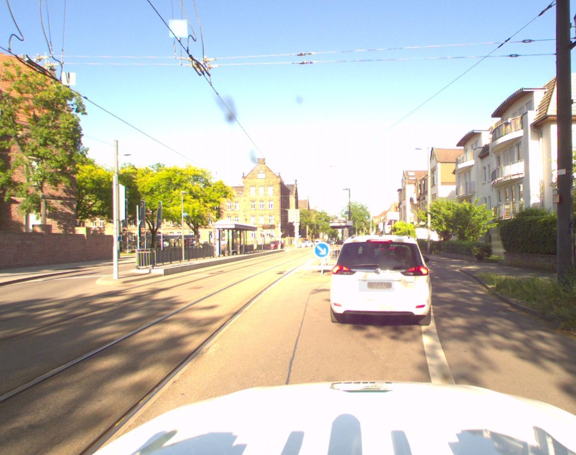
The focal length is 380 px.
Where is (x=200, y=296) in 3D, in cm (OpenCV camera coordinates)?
(-233, 195, 1133)

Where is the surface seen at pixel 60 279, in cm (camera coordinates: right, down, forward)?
(-963, 228, 1878)

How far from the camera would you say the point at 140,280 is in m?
17.0

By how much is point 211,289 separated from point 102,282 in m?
4.92

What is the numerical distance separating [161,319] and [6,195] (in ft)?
111

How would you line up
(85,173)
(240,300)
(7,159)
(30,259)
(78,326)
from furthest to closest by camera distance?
1. (85,173)
2. (7,159)
3. (30,259)
4. (240,300)
5. (78,326)

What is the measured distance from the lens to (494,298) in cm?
913

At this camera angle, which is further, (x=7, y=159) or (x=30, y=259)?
(x=7, y=159)

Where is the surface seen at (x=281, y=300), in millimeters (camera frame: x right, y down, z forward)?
(-56, 1850, 9837)

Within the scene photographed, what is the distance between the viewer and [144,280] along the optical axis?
1705 cm

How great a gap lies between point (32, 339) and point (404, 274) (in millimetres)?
6224

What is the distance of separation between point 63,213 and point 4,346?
39.7m

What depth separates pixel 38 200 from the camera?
36.5 metres

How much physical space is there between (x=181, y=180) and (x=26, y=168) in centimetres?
2356

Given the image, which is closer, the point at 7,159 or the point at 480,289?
the point at 480,289

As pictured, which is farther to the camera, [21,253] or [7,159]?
[7,159]

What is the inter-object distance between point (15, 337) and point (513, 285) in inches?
424

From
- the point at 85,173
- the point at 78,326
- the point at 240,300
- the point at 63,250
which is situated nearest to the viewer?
the point at 78,326

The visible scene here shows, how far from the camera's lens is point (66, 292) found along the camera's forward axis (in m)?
13.4

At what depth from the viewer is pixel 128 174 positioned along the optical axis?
6223cm

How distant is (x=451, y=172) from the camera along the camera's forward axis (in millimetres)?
46657

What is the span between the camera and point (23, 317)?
9.30 meters

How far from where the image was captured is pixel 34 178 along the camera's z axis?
34596 millimetres
